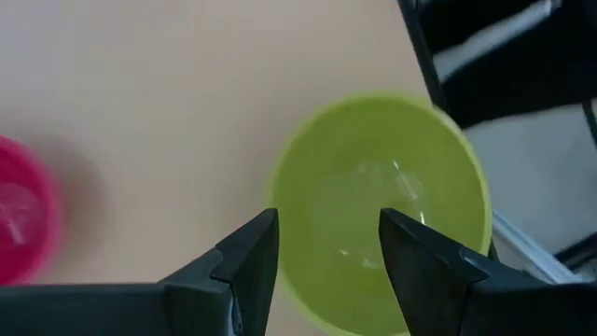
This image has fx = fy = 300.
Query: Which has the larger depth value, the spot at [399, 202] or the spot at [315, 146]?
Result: the spot at [399, 202]
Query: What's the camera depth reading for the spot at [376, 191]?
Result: 306 millimeters
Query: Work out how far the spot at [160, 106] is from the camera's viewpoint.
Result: 272 millimeters
